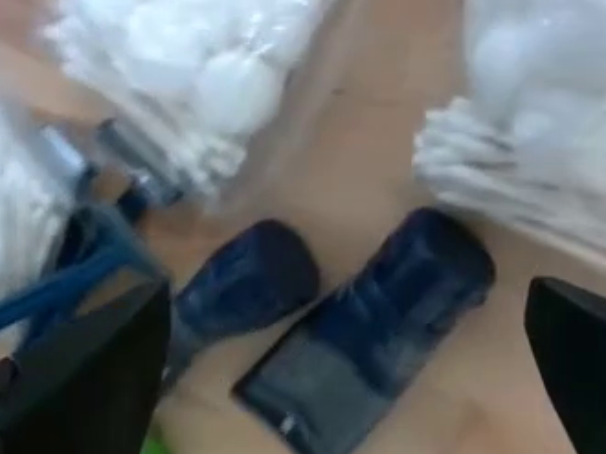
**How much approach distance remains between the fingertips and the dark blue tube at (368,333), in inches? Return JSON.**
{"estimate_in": 1.9}

